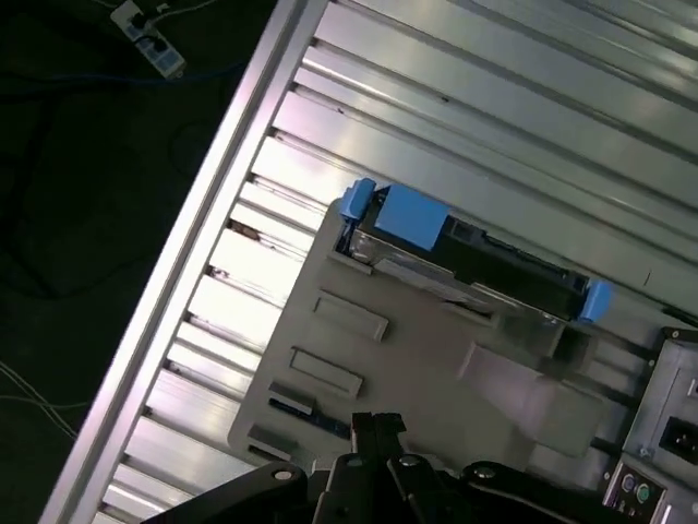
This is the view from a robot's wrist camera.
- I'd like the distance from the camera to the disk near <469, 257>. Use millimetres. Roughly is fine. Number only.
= 184
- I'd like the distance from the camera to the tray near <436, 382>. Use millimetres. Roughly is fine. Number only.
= 327
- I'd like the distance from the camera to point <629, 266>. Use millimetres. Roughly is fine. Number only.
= 338
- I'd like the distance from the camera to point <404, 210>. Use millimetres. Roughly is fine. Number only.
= 180
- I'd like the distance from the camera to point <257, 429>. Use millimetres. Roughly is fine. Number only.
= 320
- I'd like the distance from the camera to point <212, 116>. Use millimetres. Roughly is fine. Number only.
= 1158
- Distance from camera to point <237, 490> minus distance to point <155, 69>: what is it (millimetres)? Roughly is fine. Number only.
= -1050
